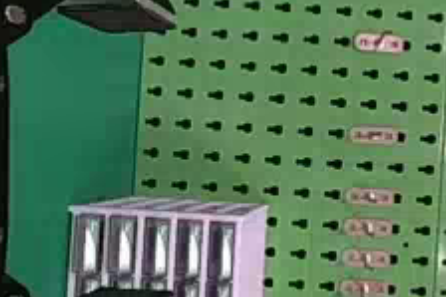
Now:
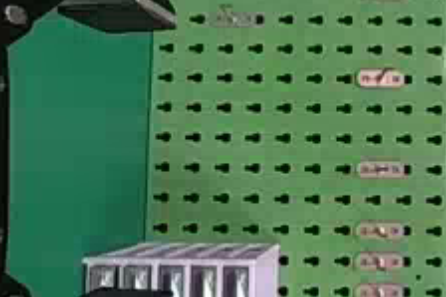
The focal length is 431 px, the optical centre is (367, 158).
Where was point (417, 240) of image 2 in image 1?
[406, 208]
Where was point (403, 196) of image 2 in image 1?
[395, 164]
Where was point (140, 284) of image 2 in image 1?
[125, 235]
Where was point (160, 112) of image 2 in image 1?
[152, 66]
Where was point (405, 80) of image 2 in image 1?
[403, 46]
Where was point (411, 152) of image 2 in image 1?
[405, 120]
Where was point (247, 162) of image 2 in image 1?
[240, 121]
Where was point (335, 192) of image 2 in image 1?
[327, 156]
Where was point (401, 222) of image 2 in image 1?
[391, 189]
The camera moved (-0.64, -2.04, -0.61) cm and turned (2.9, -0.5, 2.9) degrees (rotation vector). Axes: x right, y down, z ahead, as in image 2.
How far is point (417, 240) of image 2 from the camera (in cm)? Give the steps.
Match in image 1: (406, 208)
Lens distortion: small
With the camera's turn undone = (406, 208) rotated by (-2.9, 0.5, -2.9) degrees = (413, 228)
Shift in y = 228 − 240 = -12 px
Pixels from centre = 228 − 158 = 70 px
Depth = (focal length × move down − pixels from centre × move ahead) / shift = (431 × (-2.04) − 70 × (-0.61)) / (-12) = (-879.24 − (-42.7)) / (-12) = -836.54 / (-12) = 69.7 cm
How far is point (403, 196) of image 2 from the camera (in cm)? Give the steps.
Match in image 1: (395, 164)
Lens distortion: small
With the camera's turn undone = (395, 164) rotated by (-2.9, 0.5, -2.9) degrees = (400, 184)
Shift in y = 184 − 196 = -12 px
Pixels from centre = 184 − 158 = 26 px
Depth = (focal length × move down − pixels from centre × move ahead) / shift = (431 × (-2.04) − 26 × (-0.61)) / (-12) = (-879.24 − (-15.86)) / (-12) = -863.38 / (-12) = 71.9 cm
